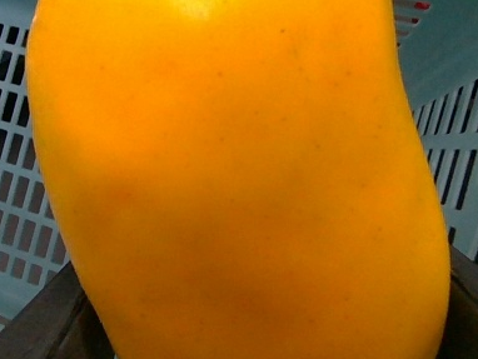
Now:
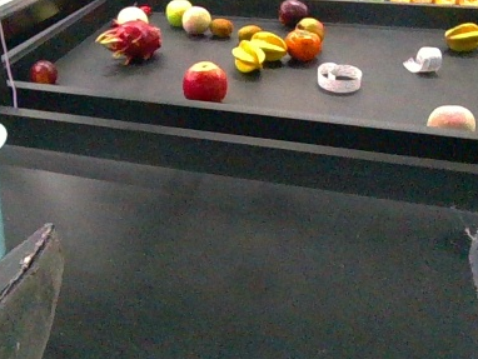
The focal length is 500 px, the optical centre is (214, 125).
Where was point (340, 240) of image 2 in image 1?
out of view
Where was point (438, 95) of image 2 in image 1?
out of view
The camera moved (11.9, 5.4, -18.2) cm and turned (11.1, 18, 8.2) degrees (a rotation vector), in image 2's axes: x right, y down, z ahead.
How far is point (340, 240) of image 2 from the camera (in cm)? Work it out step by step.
Match in image 1: out of view, so can't triangulate
Depth by eye ≈ 69.1 cm
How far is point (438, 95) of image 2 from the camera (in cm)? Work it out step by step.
Match in image 1: out of view, so can't triangulate
Depth by eye ≈ 107.6 cm
